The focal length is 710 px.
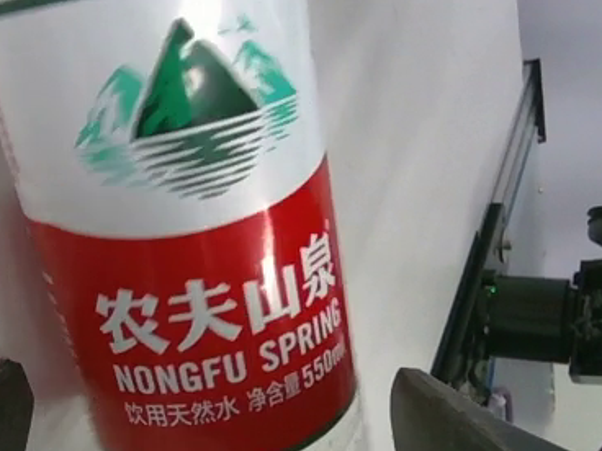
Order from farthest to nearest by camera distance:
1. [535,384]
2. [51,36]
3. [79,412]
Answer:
1. [535,384]
2. [79,412]
3. [51,36]

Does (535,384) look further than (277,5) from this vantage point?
Yes

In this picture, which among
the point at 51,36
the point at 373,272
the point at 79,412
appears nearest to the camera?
the point at 51,36

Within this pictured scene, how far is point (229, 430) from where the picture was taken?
13.4cm

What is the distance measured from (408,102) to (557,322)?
0.708ft

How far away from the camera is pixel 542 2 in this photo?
0.719 meters

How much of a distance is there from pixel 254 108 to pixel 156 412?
0.198ft

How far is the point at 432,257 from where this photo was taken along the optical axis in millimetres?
450

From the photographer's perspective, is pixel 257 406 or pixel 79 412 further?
pixel 79 412

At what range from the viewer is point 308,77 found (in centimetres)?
13.7

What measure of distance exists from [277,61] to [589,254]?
0.812 metres

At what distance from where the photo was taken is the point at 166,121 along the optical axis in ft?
0.384

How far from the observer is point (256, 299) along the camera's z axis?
130 mm

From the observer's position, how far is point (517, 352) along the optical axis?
533 mm

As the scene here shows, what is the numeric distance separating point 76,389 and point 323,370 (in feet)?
0.217

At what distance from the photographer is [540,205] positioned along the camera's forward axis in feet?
2.755

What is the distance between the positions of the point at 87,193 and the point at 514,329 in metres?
0.455

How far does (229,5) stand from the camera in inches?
4.67

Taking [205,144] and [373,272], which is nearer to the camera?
[205,144]

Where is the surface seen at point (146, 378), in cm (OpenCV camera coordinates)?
(-3.0, 2.9, 13.1)

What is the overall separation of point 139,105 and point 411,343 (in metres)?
0.325

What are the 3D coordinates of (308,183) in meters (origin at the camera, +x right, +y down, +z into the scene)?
(0.001, -0.008, 0.135)

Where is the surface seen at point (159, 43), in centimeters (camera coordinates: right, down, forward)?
(-2.3, -2.9, 11.4)
